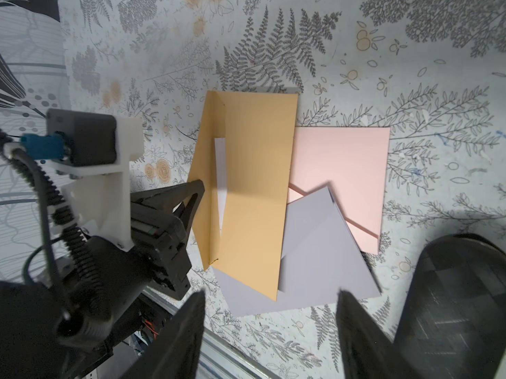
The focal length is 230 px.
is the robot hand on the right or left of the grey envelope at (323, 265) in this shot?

Left.

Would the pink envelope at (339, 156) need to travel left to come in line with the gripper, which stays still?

Yep.

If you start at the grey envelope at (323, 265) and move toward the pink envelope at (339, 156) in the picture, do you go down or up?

Up.

